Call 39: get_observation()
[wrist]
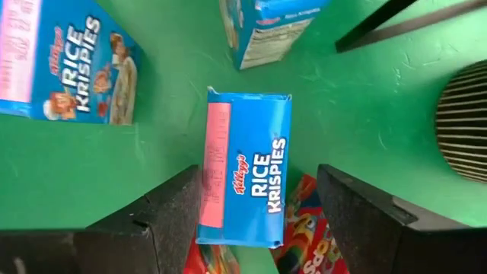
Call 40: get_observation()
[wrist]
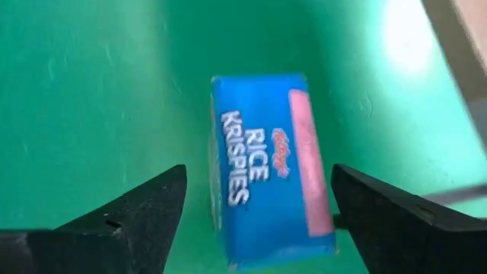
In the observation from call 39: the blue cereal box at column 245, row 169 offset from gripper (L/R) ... 9 mm left
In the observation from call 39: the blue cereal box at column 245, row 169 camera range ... 108 mm
